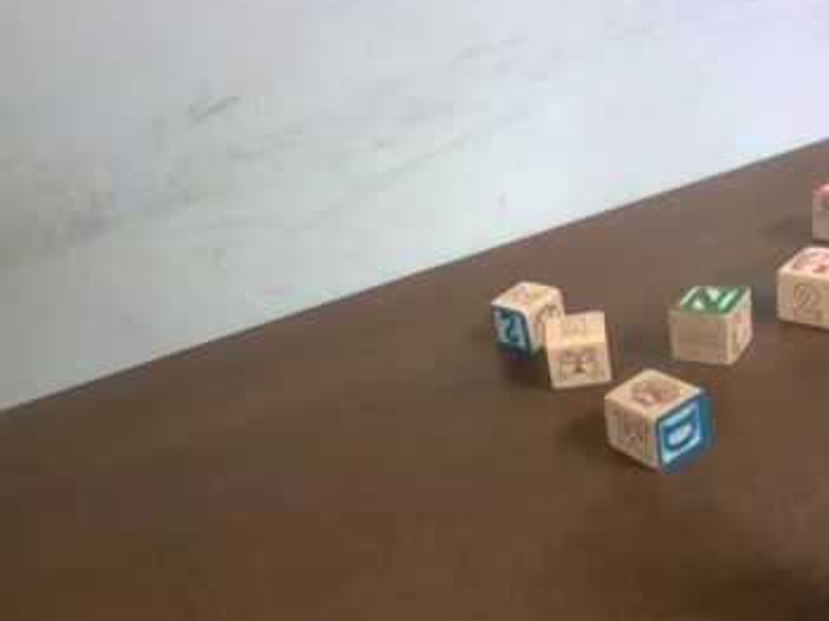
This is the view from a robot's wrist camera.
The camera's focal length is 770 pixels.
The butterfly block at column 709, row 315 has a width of 4.0 cm.
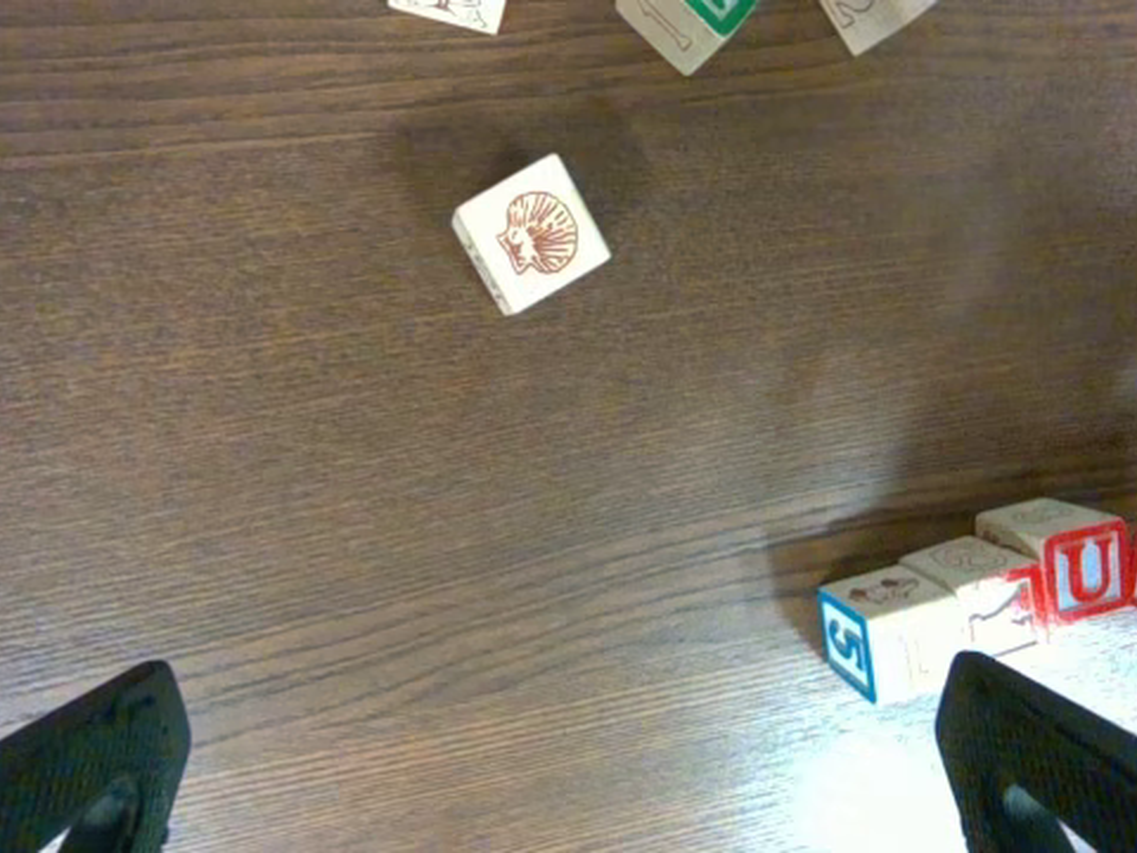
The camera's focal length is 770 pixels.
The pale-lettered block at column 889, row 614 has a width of 4.1 cm.
